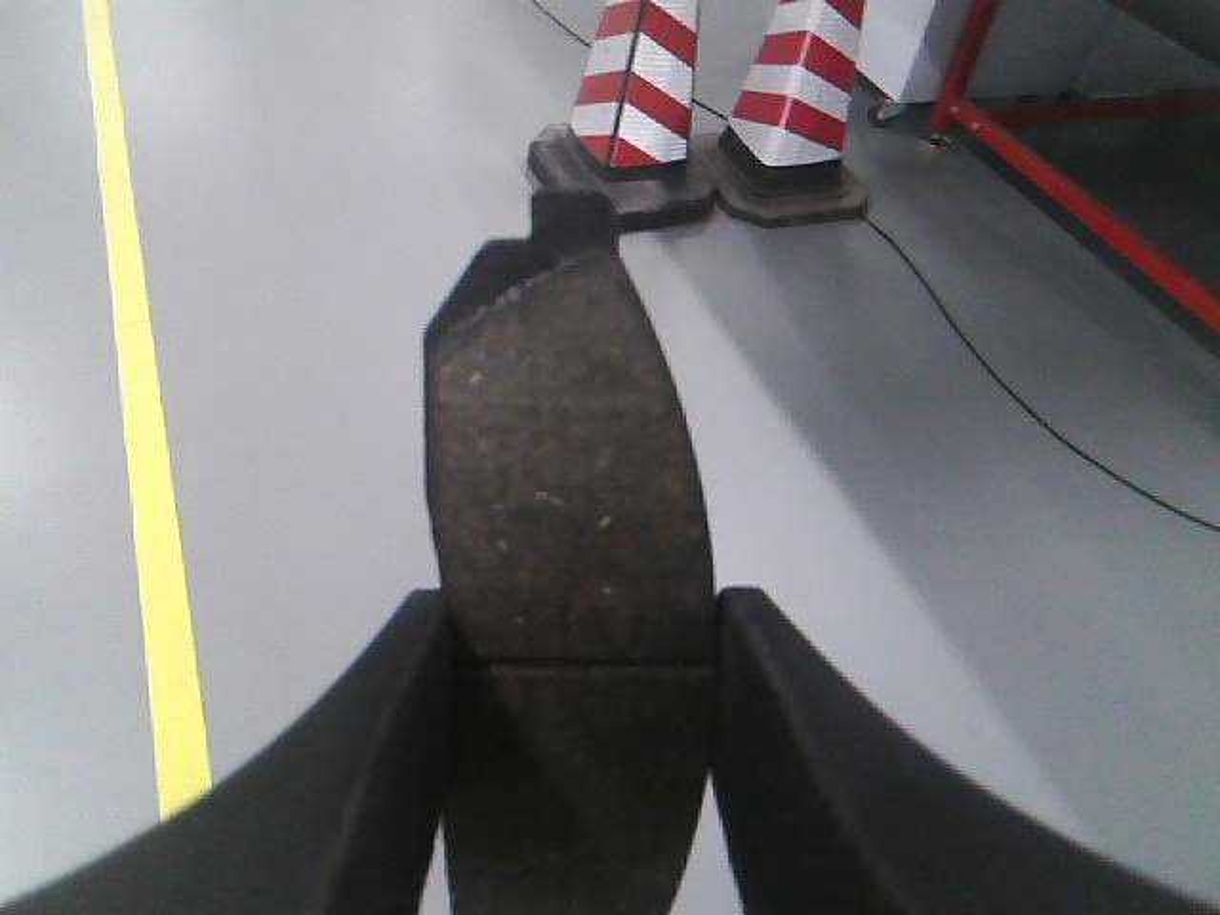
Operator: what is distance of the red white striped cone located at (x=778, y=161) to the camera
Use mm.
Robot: 2056 mm.
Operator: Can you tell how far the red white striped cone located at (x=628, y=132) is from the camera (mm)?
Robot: 1916 mm.
